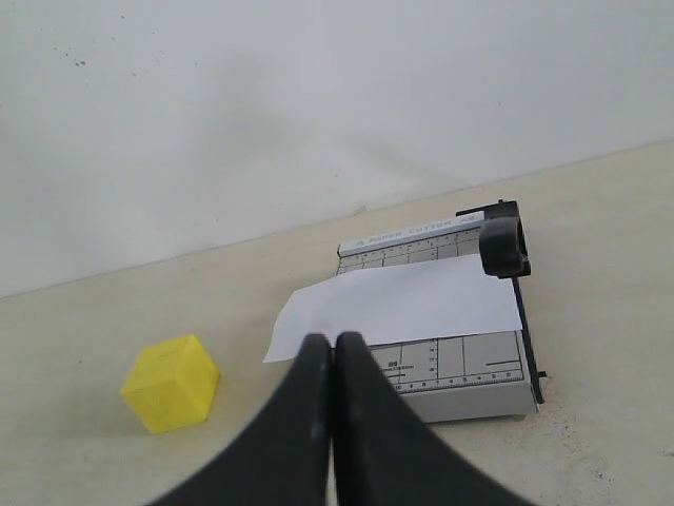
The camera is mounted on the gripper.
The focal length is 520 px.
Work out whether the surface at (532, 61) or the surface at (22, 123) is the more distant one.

The surface at (22, 123)

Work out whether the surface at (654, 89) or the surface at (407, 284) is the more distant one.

The surface at (654, 89)

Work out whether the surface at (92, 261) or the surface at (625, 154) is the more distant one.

The surface at (92, 261)

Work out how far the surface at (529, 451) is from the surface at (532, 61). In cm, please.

41.6 centimetres

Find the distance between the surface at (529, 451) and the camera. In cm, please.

35.2 centimetres

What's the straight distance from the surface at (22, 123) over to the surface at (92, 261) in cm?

25.5 centimetres

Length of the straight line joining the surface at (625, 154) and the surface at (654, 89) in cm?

7.6 centimetres

